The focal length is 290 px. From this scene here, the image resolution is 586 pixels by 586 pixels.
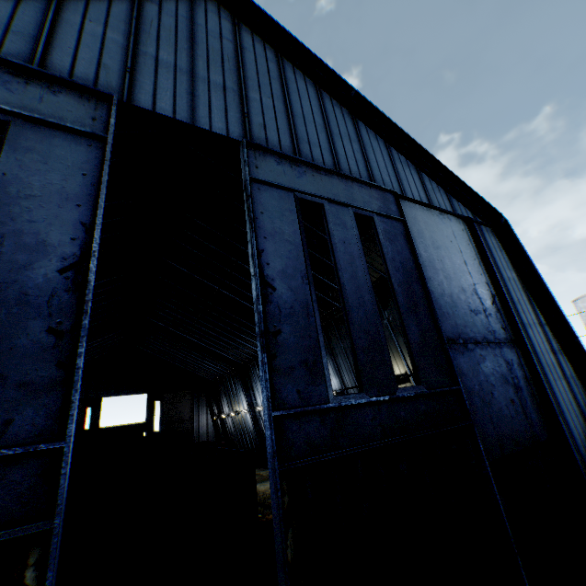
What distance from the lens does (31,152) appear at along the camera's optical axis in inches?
163

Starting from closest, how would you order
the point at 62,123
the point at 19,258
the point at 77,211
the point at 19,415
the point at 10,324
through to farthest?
the point at 19,415 → the point at 10,324 → the point at 19,258 → the point at 77,211 → the point at 62,123

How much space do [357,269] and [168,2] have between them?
316 inches

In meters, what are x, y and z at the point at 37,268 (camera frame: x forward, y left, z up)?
(3.62, 3.15, 0.30)

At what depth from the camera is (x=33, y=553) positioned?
2743mm

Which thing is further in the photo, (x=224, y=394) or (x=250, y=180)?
(x=224, y=394)

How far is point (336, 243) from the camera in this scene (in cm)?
642

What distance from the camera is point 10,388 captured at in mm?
3091

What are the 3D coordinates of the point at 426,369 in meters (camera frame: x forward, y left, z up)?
(6.23, -2.83, -1.62)

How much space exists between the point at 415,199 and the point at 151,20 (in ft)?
26.9

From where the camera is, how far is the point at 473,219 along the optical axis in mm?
10627

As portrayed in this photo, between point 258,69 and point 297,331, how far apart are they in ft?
24.2

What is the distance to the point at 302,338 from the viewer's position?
199 inches

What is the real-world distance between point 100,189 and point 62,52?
3.06 meters

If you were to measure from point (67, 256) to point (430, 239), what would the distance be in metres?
8.62

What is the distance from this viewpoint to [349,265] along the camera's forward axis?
20.8 ft

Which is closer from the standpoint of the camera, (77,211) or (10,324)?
(10,324)

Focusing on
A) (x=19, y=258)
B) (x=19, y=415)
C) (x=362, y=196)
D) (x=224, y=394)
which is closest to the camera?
(x=19, y=415)

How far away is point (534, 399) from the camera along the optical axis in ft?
26.3

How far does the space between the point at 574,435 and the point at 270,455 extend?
9421mm

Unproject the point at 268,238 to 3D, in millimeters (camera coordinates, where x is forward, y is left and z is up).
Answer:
(5561, 464, 1022)

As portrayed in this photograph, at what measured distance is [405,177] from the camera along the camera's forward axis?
957 centimetres

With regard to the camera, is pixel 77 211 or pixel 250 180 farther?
pixel 250 180
